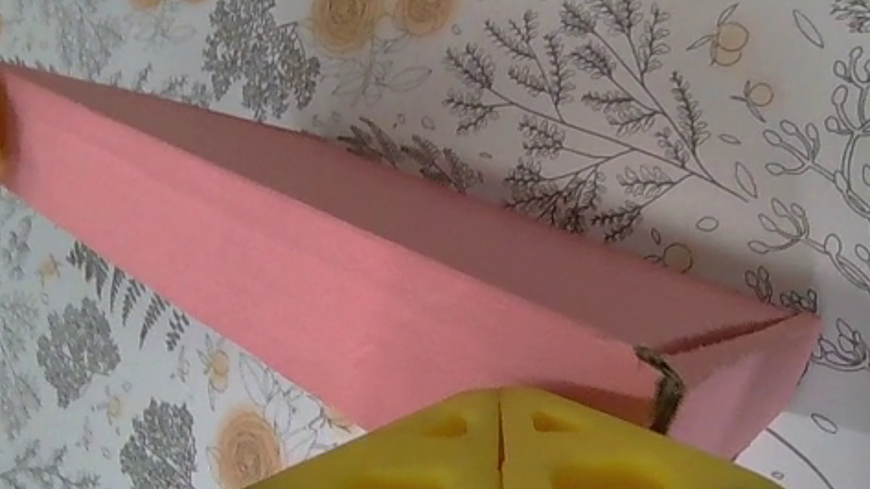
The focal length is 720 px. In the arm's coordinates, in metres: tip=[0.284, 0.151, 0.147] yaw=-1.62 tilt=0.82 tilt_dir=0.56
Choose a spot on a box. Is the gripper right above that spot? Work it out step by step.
Box: pixel (319, 261)
Spot straight below the gripper: (740, 349)
Gap right in the image ~ -0.035 m
Gap up in the image ~ 0.022 m
Image right, in the arm's axes = (cos(yaw), sin(yaw)) = (cos(-1.62), sin(-1.62)) = (-0.049, -0.999)
Image up, in the arm's axes = (-sin(yaw), cos(yaw)) = (0.999, -0.049)
Move = gap right * image right + gap up * image up = -0.035 * (-0.049, -0.999) + 0.022 * (0.999, -0.049) = (0.024, 0.034) m
New position = tip + move = (0.284, 0.151) + (0.024, 0.034) = (0.308, 0.185) m
Distance to move = sqrt(0.024**2 + 0.034**2) = 0.042 m
Lined up (within 0.02 m)? 0.042 >= 0.02, so no
